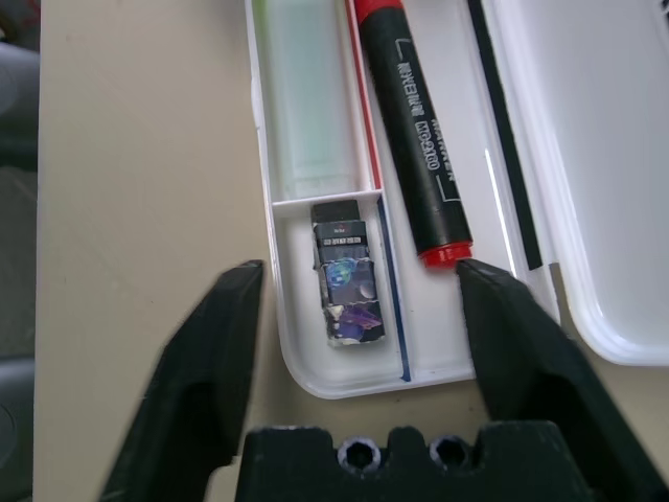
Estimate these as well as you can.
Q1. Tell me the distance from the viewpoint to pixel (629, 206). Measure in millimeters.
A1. 110

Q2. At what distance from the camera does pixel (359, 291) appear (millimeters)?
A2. 126

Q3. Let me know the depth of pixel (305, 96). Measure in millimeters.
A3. 153

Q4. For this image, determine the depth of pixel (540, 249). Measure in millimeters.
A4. 131

